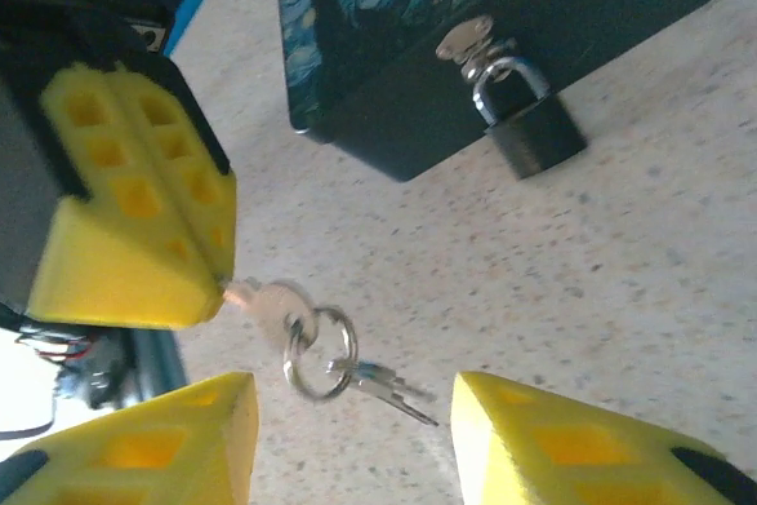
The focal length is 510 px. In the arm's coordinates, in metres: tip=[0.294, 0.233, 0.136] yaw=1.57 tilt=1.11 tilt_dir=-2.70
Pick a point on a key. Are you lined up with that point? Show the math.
Key: at (265, 308)
Spot straight below the gripper: (588, 430)
Gap right in the picture: about -0.019 m
Gap up in the picture: about 0.019 m
Picture right, in the arm's axes = (cos(yaw), sin(yaw)) = (cos(1.57), sin(1.57)) = (0.001, 1.000)
Picture up, in the arm's axes = (-sin(yaw), cos(yaw)) = (-1.000, 0.001)
Move = gap right * picture right + gap up * picture up = -0.019 * (0.001, 1.000) + 0.019 * (-1.000, 0.001) = (-0.019, -0.019) m
Goal = tip + move = (0.294, 0.233) + (-0.019, -0.019) = (0.275, 0.214) m
Distance to move = sqrt((-0.019)^2 + (-0.019)^2) = 0.027 m
Lined up (within 0.02 m)? 0.027 >= 0.02, so no
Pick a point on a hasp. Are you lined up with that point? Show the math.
Hasp: at (463, 39)
Spot straight below the gripper: (588, 430)
Gap right in the picture: about 0.006 m (measured in the arm's xy plane; from this camera angle, the point appears left of the landing spot)
Gap up in the picture: about 0.133 m
Picture right, in the arm's axes = (cos(yaw), sin(yaw)) = (cos(1.57), sin(1.57)) = (0.001, 1.000)
Picture up, in the arm's axes = (-sin(yaw), cos(yaw)) = (-1.000, 0.001)
Move = gap right * picture right + gap up * picture up = 0.006 * (0.001, 1.000) + 0.133 * (-1.000, 0.001) = (-0.133, 0.006) m
Goal = tip + move = (0.294, 0.233) + (-0.133, 0.006) = (0.161, 0.239) m
Distance to move = sqrt((-0.133)^2 + 0.006^2) = 0.133 m
Lined up (within 0.02 m)? 0.133 >= 0.02, so no
